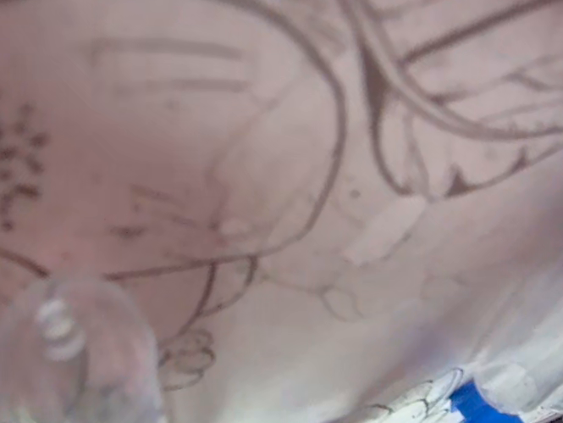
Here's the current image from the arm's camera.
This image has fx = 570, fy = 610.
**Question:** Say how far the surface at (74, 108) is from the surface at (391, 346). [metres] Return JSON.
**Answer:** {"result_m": 0.090}

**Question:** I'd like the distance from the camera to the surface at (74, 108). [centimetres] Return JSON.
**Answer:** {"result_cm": 3.6}

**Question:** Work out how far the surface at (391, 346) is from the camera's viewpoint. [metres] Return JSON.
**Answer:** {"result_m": 0.114}

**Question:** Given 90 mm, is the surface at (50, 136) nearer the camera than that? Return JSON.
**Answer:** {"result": true}

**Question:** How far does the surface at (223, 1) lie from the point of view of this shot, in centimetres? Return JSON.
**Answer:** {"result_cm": 3.8}

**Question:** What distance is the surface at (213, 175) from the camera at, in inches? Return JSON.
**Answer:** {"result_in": 1.9}

